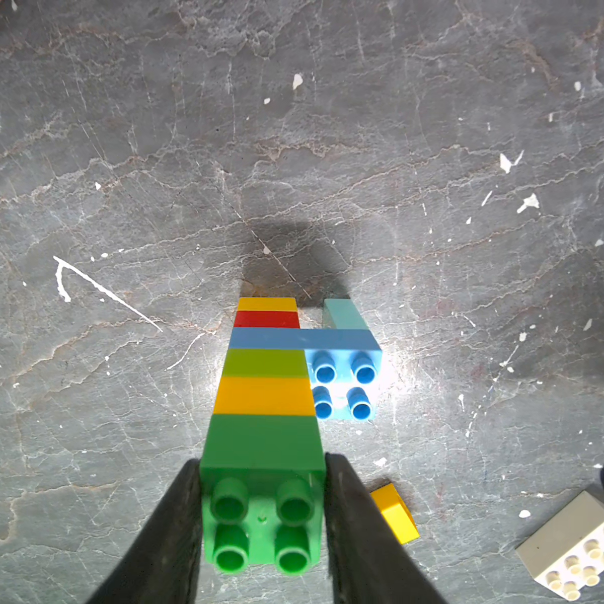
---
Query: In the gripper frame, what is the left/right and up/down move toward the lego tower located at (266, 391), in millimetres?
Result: In the plane perpendicular to the gripper's axis, the tool must move to align with the lego tower located at (266, 391) by 0 millimetres right and 13 millimetres up.
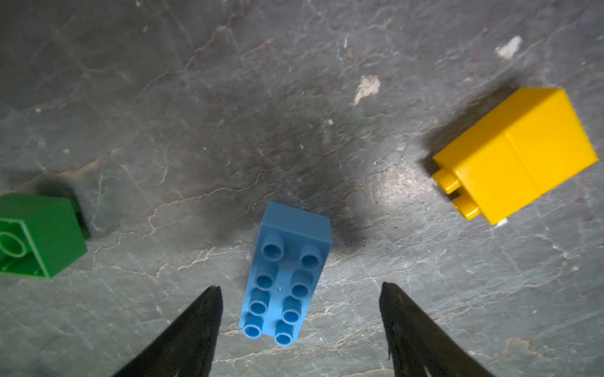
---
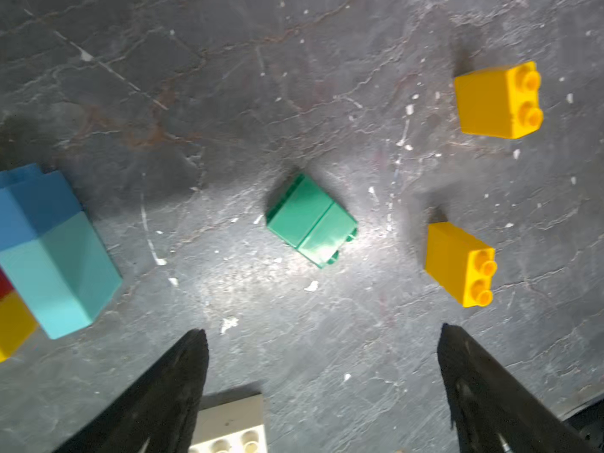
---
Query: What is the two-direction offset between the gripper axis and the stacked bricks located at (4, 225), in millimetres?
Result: Centering the claw on the stacked bricks located at (4, 225) means moving it 113 millimetres left and 31 millimetres up.
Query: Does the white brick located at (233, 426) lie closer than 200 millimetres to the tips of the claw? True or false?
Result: True
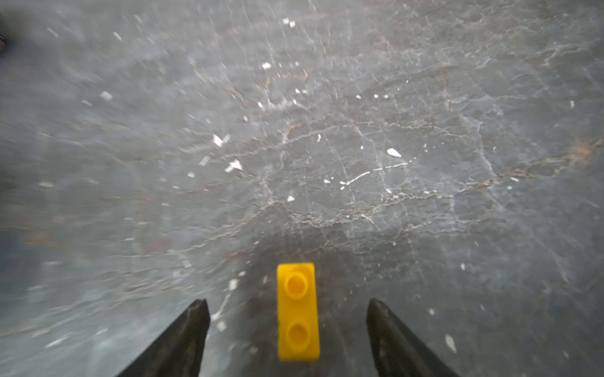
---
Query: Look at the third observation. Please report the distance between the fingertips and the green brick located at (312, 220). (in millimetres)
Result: Distance from the claw tips to the green brick located at (312, 220) is estimated at 62 millimetres.
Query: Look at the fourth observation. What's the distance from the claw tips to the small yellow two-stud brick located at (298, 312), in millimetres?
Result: Straight-line range from the fingertips to the small yellow two-stud brick located at (298, 312): 13 millimetres.
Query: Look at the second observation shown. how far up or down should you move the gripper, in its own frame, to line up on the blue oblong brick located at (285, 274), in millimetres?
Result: In the wrist view, the vertical jog that puts the tool tip in line with the blue oblong brick located at (285, 274) is 10 millimetres up.
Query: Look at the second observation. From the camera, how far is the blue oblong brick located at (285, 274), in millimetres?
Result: The depth of the blue oblong brick located at (285, 274) is 95 millimetres.
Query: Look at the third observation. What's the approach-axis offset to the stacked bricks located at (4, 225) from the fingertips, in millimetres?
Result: Along the tool axis, the stacked bricks located at (4, 225) sit beyond the tool tip by 22 millimetres.
